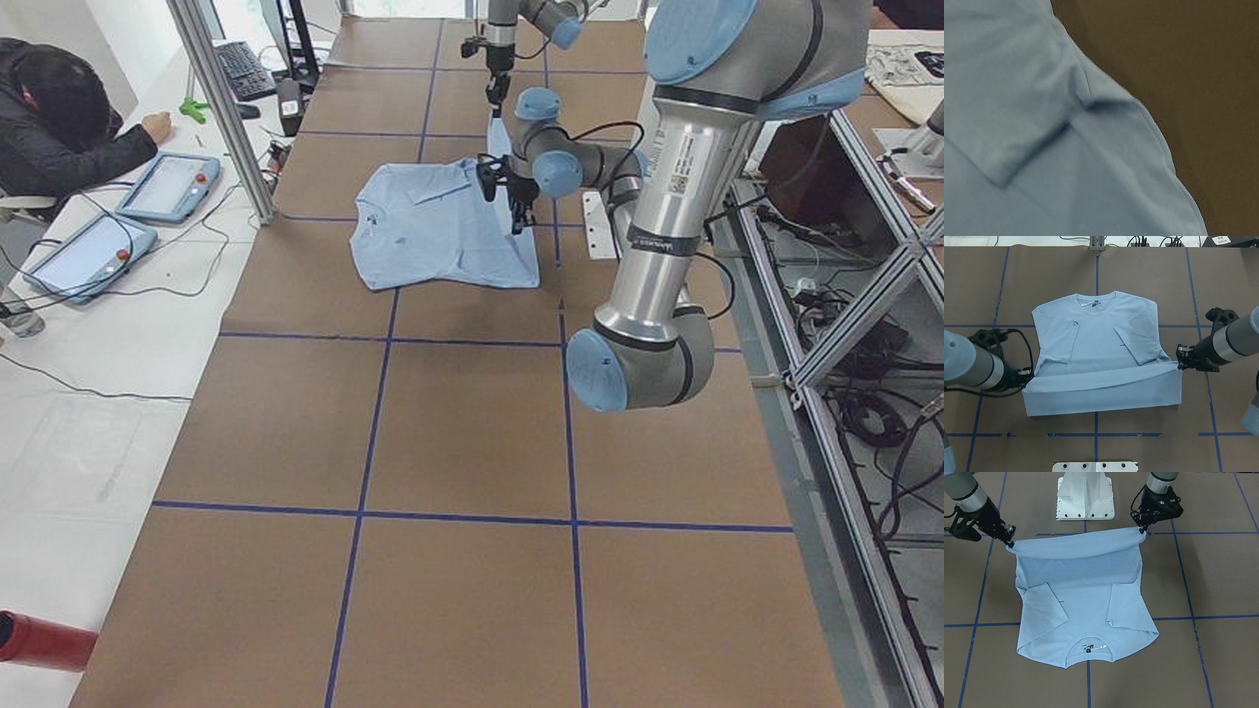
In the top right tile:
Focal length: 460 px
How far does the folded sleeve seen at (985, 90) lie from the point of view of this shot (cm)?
31.6 cm.
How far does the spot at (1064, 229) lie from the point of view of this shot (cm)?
31.1 cm.
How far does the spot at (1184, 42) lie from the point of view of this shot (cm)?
29.4 cm.
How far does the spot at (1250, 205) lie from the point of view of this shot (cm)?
29.6 cm.
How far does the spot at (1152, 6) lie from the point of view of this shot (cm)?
29.6 cm.
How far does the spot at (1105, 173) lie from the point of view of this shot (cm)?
30.1 cm.
